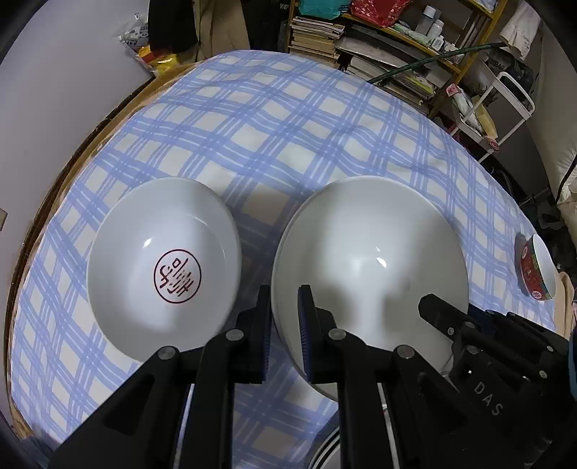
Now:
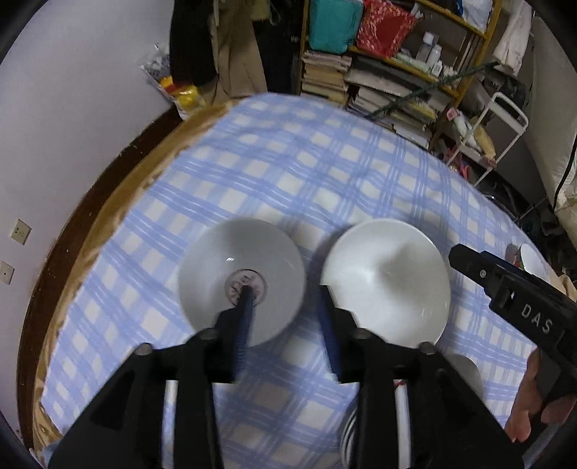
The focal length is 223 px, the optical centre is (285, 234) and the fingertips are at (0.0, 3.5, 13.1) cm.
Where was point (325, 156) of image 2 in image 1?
[300, 107]
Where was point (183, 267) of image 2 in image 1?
[94, 245]
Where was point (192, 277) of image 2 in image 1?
[106, 259]
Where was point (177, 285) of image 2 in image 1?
[88, 268]
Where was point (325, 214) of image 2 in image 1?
[292, 176]
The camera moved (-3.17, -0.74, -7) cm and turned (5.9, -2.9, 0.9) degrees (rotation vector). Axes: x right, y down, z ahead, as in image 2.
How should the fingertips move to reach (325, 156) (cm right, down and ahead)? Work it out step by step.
Same point in image 1: (300, 107)
Lens distortion: too large to triangulate
Depth ≈ 31.2 cm
Right of the camera ≈ 5.9 cm
Down from the camera ≈ -11.6 cm
Offset = (right, down, depth) - fingertips = (5.9, -11.6, 31.2) - (0.0, 3.5, 13.1) = (5.9, -15.1, 18.1) cm
If I closed now, would that point be between the fingertips? no
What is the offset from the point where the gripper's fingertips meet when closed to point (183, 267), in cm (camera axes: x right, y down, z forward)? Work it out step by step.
Same point in image 1: (94, 245)
Lens distortion: too large to triangulate
Depth ≈ 18.8 cm
Right of the camera ≈ -9.3 cm
Down from the camera ≈ 3.0 cm
Offset = (right, down, depth) - fingertips = (-9.3, 3.0, 18.8) - (0.0, 3.5, 13.1) = (-9.3, -0.5, 5.7) cm
If I closed now, would that point be between the fingertips? no
